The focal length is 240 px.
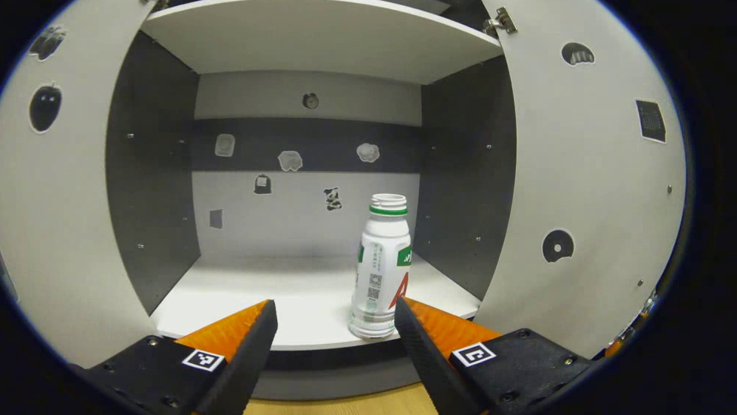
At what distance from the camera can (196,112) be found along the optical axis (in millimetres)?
340

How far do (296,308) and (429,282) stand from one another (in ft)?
0.783

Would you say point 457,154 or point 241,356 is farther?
point 457,154

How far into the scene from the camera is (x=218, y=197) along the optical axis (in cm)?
39.9

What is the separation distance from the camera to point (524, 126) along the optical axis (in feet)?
0.772

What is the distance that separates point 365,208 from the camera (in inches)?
19.91

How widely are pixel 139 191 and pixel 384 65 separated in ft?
1.525

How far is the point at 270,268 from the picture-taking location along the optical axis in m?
0.422

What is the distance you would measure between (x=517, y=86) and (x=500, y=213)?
200 millimetres

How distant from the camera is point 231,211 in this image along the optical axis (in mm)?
415

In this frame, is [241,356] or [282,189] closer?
[241,356]

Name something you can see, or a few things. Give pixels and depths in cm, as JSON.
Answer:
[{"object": "cabinet", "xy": [313, 38], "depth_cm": 25.3}, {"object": "bottle", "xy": [381, 265], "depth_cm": 21.1}]

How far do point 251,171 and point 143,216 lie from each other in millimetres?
242

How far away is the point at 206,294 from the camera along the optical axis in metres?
0.289

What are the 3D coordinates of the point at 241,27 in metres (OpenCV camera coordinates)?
(-0.156, -0.267, 0.187)

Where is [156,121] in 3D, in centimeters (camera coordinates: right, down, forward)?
(-29.0, -13.1, 20.7)

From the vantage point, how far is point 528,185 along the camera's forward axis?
0.798ft

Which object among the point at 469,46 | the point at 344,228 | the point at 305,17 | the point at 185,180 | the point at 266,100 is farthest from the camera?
the point at 344,228
